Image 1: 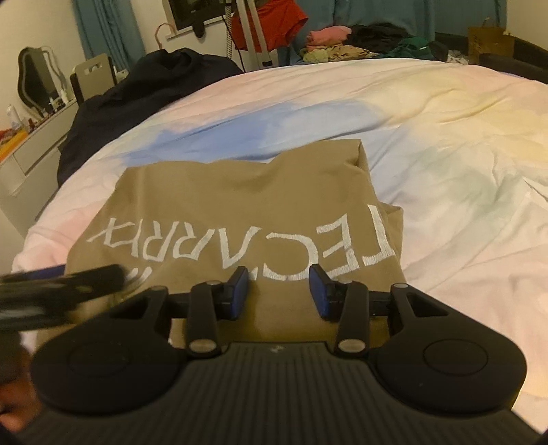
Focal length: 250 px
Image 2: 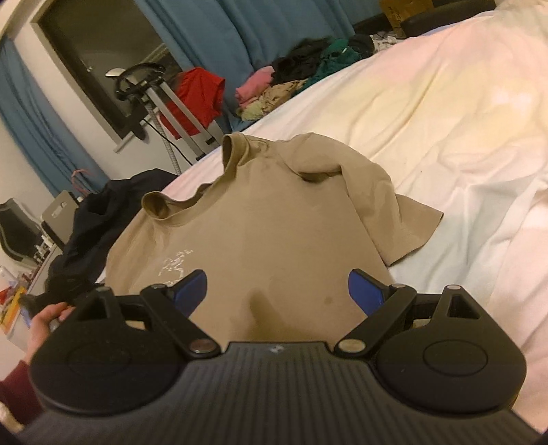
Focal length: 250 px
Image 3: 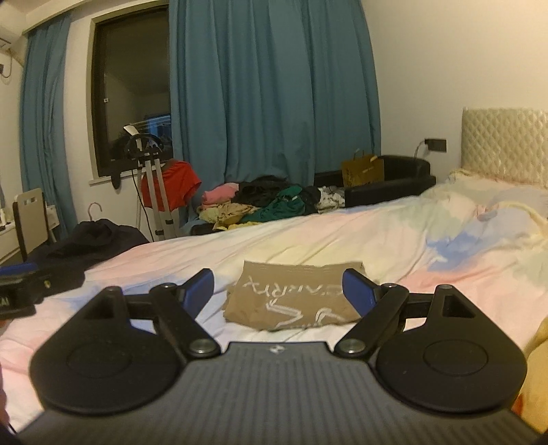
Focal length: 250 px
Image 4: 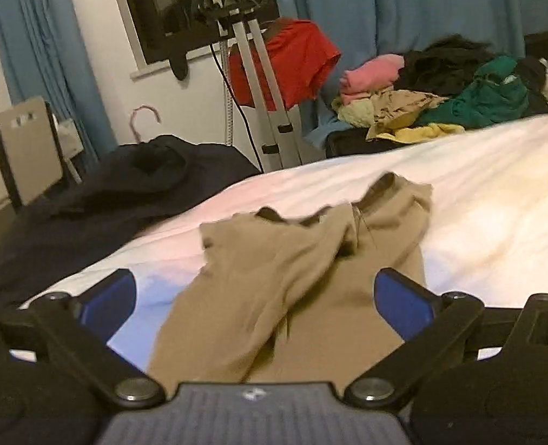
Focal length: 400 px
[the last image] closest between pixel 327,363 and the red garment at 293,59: pixel 327,363
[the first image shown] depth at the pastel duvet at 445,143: 26.8 centimeters
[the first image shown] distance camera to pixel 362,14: 108.5 centimeters
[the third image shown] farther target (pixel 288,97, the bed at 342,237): pixel 288,97
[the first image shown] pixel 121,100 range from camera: 47.8 centimeters
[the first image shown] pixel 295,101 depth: 39.8 centimeters
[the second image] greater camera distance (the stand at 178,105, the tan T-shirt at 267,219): the stand
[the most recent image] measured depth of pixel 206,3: 98.8 centimeters
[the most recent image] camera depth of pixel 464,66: 119.0 centimeters
